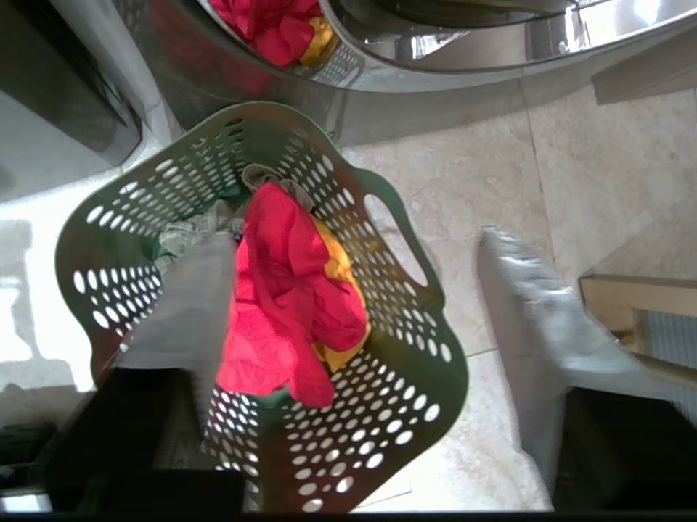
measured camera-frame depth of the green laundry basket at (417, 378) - 57cm
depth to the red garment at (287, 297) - 54cm
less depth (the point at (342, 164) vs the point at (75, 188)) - The point at (342, 164)
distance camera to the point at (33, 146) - 47cm
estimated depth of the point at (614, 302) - 81cm
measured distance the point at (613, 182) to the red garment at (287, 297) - 70cm
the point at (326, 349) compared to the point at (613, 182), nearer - The point at (326, 349)
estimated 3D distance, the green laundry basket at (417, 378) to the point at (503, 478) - 44cm
